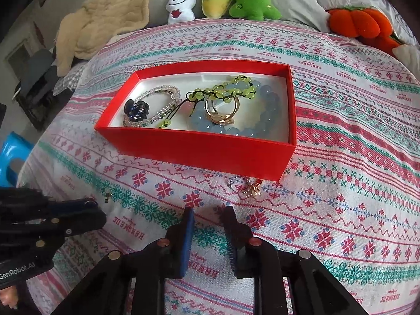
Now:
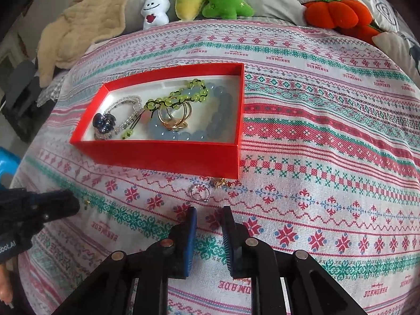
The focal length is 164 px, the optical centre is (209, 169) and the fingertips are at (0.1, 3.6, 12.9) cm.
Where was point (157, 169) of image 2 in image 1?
[194, 164]
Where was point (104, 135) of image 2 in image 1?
[136, 123]
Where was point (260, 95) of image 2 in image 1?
[297, 98]
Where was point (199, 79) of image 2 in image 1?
[245, 75]
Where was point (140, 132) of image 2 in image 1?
[179, 124]
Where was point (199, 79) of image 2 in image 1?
[244, 75]
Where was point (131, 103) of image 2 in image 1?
[167, 93]
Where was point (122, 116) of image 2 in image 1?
[156, 105]
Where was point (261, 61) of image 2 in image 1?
[294, 65]
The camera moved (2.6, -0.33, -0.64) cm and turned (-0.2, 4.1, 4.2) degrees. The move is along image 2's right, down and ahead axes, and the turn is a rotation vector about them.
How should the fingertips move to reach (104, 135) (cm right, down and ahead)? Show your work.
Same point in image 1: (136, 123)
Lens distortion: too large to triangulate
Depth by eye ≈ 14.1 cm
Right of the camera ≈ -10.8 cm
Down from the camera ≈ -3.6 cm
From the fingertips = (right, down, depth) − fingertips = (-10.8, -3.6, 14.1) − (0.1, 3.6, 12.9) = (-10.9, -7.2, 1.2) cm
Between the fingers? no
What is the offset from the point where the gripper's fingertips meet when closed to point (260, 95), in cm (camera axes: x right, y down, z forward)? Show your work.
Same point in image 1: (297, 98)
Lens distortion: too large to triangulate
Depth by eye ≈ 17.2 cm
Right of the camera ≈ 6.0 cm
Down from the camera ≈ -8.8 cm
From the fingertips = (right, down, depth) − fingertips = (6.0, -8.8, 17.2) − (0.1, 3.6, 12.9) = (5.9, -12.4, 4.3) cm
Between the fingers? no
